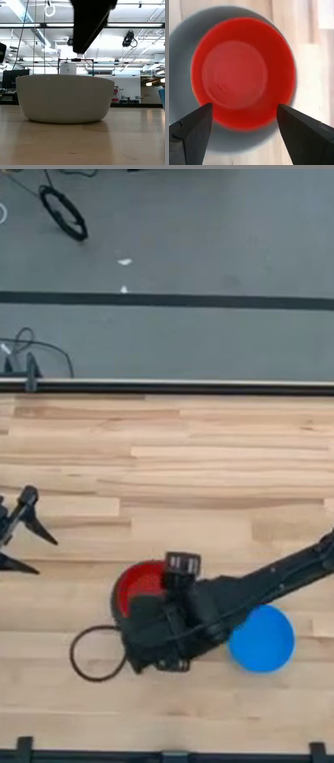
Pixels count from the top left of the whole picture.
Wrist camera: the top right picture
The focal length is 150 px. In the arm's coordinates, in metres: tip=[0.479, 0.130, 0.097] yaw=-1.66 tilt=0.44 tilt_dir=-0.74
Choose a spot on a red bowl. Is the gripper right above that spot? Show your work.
Red bowl: pixel (242, 73)
Going straight down, the gripper lands at: (226, 97)
Error right in the image ≈ 0.019 m
Error up in the image ≈ 0.028 m
Image right, in the arm's axes = (cos(yaw), sin(yaw)) = (cos(-1.66), sin(-1.66)) = (-0.089, -0.996)
Image up, in the arm's axes = (-sin(yaw), cos(yaw)) = (0.996, -0.089)
Move = error right * image right + error up * image up = 0.019 * (-0.089, -0.996) + 0.028 * (0.996, -0.089) = (0.026, -0.021) m
New position = tip + move = (0.479, 0.130) + (0.026, -0.021) = (0.505, 0.109) m
Distance to move = sqrt(0.026^2 + (-0.021)^2) = 0.033 m
Lined up (within 0.02 m)? 0.033 >= 0.02, so no
